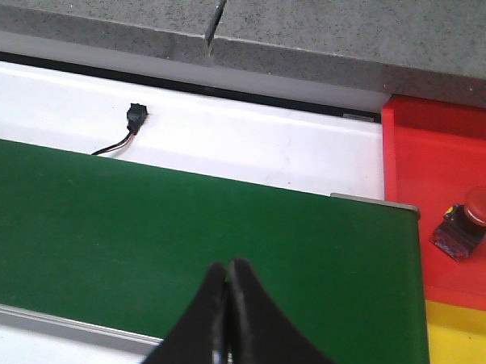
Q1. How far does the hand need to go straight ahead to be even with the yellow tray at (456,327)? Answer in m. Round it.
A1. 0.19 meters

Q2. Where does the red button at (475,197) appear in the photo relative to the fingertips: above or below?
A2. above

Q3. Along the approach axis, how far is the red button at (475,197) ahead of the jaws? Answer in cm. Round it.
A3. 23 centimeters

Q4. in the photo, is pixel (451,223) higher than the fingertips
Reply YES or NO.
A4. YES

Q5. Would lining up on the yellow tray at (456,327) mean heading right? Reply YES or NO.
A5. YES

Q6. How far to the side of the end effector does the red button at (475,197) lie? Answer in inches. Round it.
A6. 9 inches right

